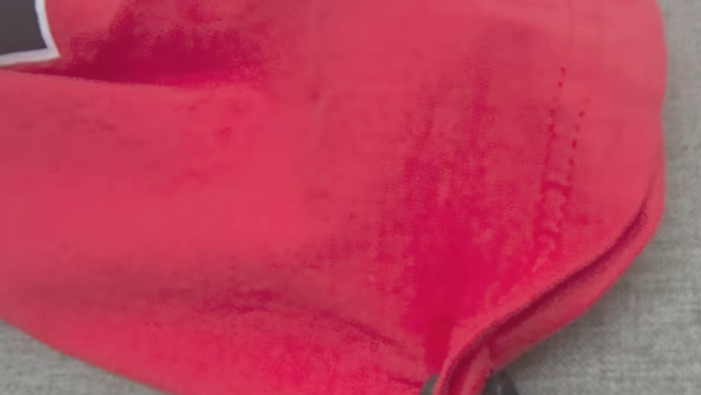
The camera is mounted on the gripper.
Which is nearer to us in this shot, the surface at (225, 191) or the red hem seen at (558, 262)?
The red hem seen at (558, 262) sits closer.
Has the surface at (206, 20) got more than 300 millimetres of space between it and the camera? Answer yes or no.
no
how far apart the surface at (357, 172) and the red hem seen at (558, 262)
Best guess: 3.7 centimetres.
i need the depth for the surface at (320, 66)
Around 12.4 centimetres.
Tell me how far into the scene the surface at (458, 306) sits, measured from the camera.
Estimated at 9.7 centimetres.
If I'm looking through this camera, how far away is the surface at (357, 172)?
10.8 centimetres, roughly.
